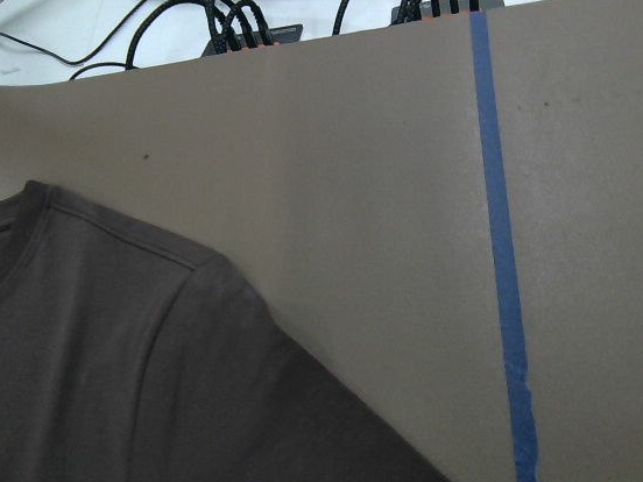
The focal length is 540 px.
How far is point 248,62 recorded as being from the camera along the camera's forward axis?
1.204ft

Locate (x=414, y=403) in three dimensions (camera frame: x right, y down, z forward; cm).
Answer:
(4.3, 7.5, 25.0)

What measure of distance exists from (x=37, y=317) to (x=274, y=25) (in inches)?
13.32

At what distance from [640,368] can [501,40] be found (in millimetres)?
200

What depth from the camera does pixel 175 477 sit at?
0.264m

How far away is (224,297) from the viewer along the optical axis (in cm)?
29.5

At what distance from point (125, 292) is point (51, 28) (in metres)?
0.449

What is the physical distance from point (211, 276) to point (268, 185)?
0.208ft

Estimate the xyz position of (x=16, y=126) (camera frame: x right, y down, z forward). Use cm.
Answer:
(-22.3, -8.4, 40.0)

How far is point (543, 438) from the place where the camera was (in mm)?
230

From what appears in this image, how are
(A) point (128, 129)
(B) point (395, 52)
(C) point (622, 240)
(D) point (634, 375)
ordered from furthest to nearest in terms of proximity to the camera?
1. (A) point (128, 129)
2. (B) point (395, 52)
3. (C) point (622, 240)
4. (D) point (634, 375)

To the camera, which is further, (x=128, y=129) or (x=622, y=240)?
(x=128, y=129)

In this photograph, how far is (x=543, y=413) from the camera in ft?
0.765

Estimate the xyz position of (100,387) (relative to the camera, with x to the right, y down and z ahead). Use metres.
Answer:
(-0.119, 0.079, 0.295)

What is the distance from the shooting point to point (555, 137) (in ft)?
0.934

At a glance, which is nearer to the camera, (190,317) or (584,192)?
(584,192)

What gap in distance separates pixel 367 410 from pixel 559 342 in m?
0.094

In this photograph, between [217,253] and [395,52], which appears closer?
[217,253]

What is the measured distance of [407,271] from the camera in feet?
0.907

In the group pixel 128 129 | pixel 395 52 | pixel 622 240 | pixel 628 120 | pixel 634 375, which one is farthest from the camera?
pixel 128 129

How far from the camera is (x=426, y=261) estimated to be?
0.905ft

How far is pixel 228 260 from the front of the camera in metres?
0.307

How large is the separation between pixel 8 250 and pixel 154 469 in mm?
178
